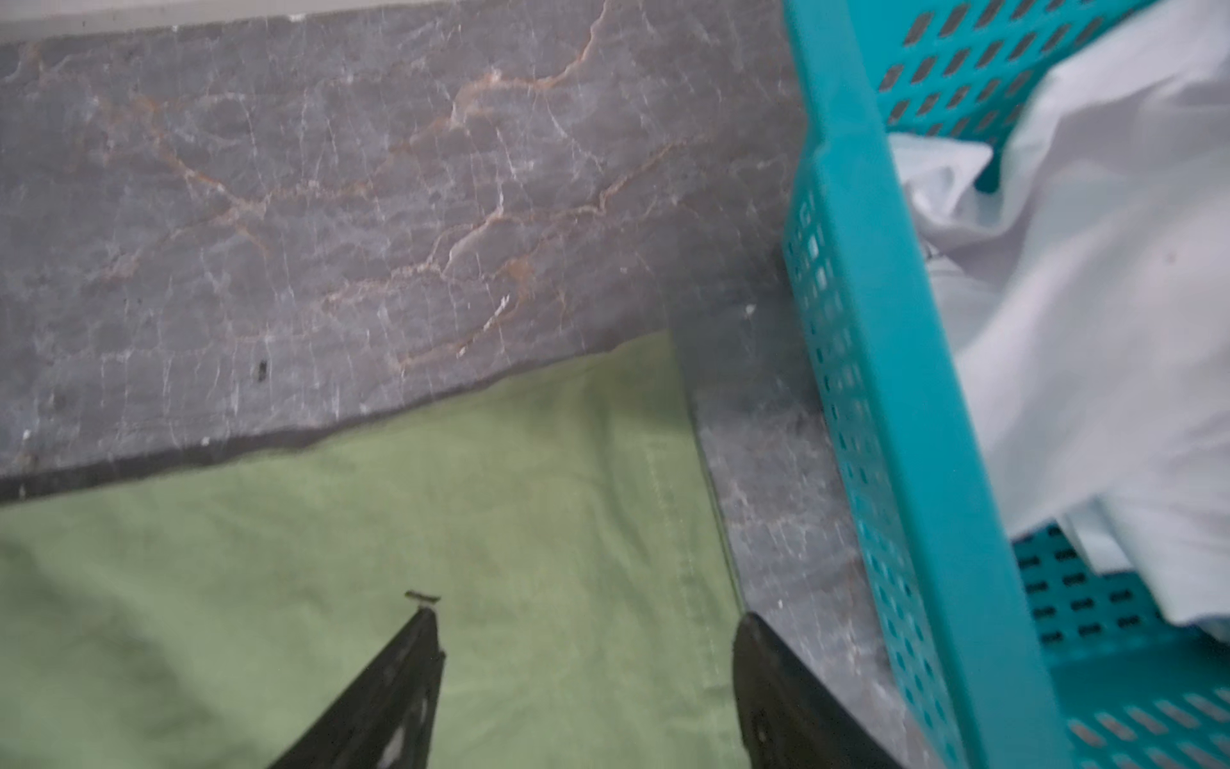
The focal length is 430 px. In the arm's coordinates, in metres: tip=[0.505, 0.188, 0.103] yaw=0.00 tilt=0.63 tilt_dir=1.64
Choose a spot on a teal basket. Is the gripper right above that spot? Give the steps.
Teal basket: pixel (1065, 650)
Going straight down, the gripper lands at: (599, 548)
Error right in the picture ~ 0.181 m
Error up in the picture ~ -0.035 m
Picture right, in the arm's axes = (cos(yaw), sin(yaw)) = (cos(0.00), sin(0.00)) = (1.000, 0.000)
Picture up, in the arm's axes = (-sin(yaw), cos(yaw)) = (0.000, 1.000)
Move = error right * picture right + error up * picture up = 0.181 * (1.000, 0.000) + (-0.035) * (0.000, 1.000) = (0.181, -0.035) m
Goal = tip + move = (0.505, 0.188) + (0.181, -0.035) = (0.686, 0.153) m
Length of the move = sqrt(0.181**2 + (-0.035)**2) = 0.184 m
Lined up (within 0.02 m)? 0.184 >= 0.02, so no
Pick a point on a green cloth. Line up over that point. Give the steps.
Green cloth: pixel (202, 599)
Going straight down, the gripper lands at: (599, 548)
Error right in the picture ~ -0.167 m
Error up in the picture ~ -0.020 m
Picture right, in the arm's axes = (cos(yaw), sin(yaw)) = (cos(0.00), sin(0.00)) = (1.000, 0.000)
Picture up, in the arm's axes = (-sin(yaw), cos(yaw)) = (0.000, 1.000)
Move = error right * picture right + error up * picture up = -0.167 * (1.000, 0.000) + (-0.020) * (0.000, 1.000) = (-0.167, -0.020) m
Goal = tip + move = (0.505, 0.188) + (-0.167, -0.020) = (0.338, 0.168) m
Length of the move = sqrt((-0.167)**2 + (-0.020)**2) = 0.168 m
Lined up already (within 0.02 m)? 0.168 >= 0.02, so no
